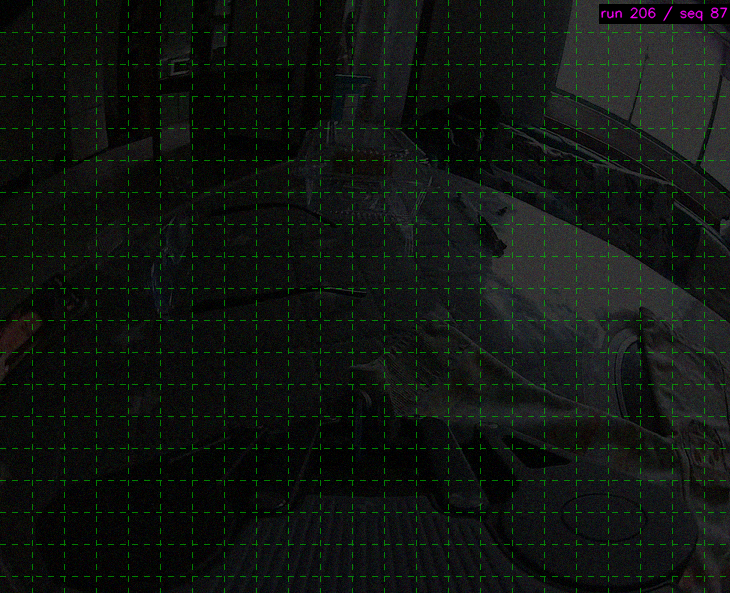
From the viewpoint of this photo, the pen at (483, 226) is 38 centimetres away.
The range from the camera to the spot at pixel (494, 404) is 19 centimetres.
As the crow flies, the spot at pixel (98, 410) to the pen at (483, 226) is 41 centimetres.
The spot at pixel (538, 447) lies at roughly 8 centimetres from the camera.
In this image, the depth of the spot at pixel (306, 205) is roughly 36 centimetres.
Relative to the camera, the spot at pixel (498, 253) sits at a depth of 35 centimetres.
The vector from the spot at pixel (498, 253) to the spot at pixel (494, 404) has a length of 21 centimetres.
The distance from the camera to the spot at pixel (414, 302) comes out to 26 centimetres.
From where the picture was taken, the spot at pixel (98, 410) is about 15 centimetres away.
